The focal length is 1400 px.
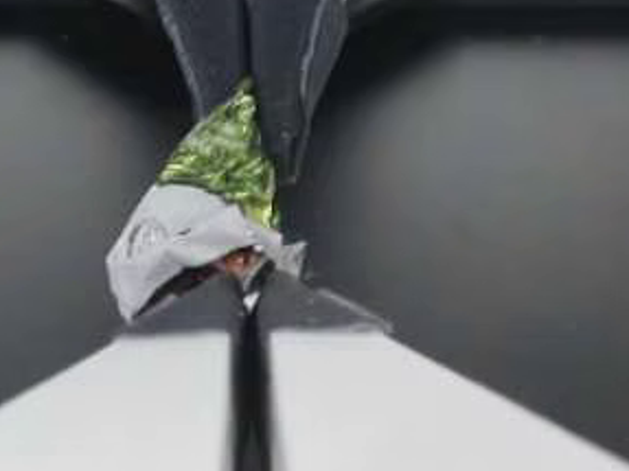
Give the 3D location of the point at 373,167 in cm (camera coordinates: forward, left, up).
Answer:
(53.6, -2.2, 2.6)

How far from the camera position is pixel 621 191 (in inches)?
20.73

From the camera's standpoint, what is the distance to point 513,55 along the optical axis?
596mm

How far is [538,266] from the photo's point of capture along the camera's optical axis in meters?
0.49

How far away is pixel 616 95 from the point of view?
57.4 centimetres

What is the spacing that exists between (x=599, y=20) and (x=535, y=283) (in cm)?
17.9

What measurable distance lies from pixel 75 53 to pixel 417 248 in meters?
0.19

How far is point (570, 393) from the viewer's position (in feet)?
1.47

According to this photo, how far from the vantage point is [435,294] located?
0.48 m

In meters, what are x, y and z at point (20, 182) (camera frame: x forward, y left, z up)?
(0.525, 0.111, 0.020)

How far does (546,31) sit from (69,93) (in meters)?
0.21

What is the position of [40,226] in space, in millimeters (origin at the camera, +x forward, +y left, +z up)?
(506, 100, 3)

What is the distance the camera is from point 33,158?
537 millimetres

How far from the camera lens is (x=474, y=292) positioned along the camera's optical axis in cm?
48.3

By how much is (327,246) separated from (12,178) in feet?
0.41

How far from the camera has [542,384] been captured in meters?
0.45
